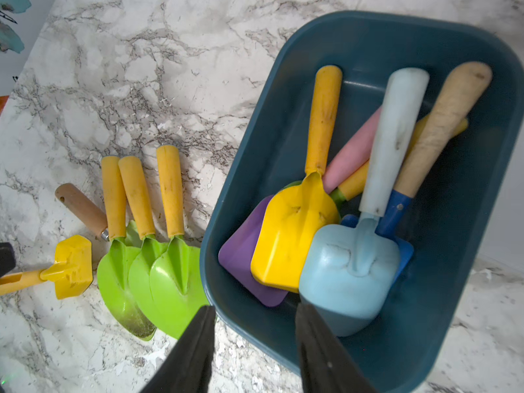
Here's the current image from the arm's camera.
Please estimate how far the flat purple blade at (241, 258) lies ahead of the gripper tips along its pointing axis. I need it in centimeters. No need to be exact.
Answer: roughly 9 cm
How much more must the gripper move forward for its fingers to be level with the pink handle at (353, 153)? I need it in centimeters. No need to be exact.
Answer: roughly 12 cm
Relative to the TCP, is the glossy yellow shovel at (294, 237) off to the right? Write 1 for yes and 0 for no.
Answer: 1
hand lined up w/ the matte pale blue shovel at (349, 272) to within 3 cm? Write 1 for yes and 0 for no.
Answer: 0
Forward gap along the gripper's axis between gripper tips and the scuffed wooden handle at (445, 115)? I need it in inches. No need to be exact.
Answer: roughly 4 in
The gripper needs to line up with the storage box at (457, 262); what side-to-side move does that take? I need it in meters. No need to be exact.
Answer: right 0.12 m
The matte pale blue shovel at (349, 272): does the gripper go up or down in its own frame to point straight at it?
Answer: down
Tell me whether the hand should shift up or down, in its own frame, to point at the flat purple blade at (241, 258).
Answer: down
